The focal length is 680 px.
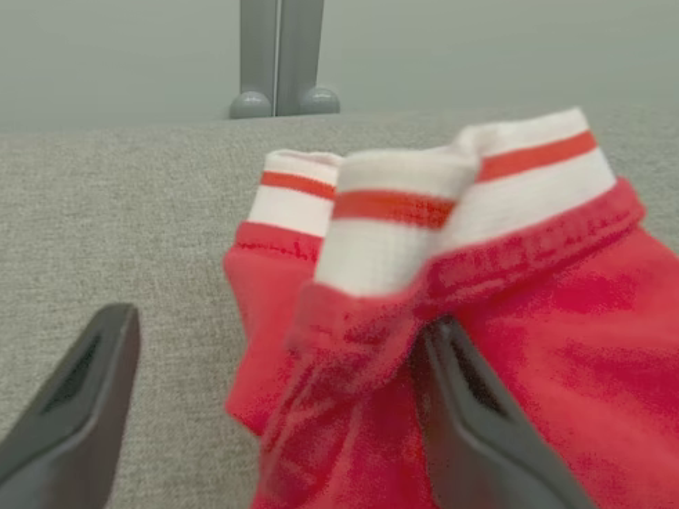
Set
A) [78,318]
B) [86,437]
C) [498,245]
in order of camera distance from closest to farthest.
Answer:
[86,437], [498,245], [78,318]

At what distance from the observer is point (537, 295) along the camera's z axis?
109 millimetres

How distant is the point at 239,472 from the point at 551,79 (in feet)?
2.089

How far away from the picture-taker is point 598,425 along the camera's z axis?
0.093 m

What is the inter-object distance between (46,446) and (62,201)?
0.191 meters

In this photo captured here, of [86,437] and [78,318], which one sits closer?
[86,437]

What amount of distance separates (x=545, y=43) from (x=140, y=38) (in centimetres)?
38.0

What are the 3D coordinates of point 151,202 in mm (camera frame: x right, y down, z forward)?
(-70, -20, 247)

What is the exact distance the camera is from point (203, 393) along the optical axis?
0.176m

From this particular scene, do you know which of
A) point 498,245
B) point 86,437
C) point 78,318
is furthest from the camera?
point 78,318

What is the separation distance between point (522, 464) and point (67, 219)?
0.201 metres

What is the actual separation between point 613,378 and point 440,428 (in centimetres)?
2.9

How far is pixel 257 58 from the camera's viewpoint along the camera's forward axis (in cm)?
61.0

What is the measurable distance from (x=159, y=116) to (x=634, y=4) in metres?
0.458

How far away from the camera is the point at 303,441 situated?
3.25 inches

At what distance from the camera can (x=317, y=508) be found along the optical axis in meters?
0.083

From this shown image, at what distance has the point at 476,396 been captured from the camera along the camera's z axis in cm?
9.0

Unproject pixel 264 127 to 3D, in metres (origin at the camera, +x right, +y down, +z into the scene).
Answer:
(-0.035, -0.060, 0.320)

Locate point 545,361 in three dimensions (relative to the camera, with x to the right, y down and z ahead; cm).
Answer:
(2.9, 1.6, 10.0)

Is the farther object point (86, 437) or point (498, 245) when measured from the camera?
point (498, 245)

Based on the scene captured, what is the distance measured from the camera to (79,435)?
0.075m

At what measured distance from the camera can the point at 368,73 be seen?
0.651 meters
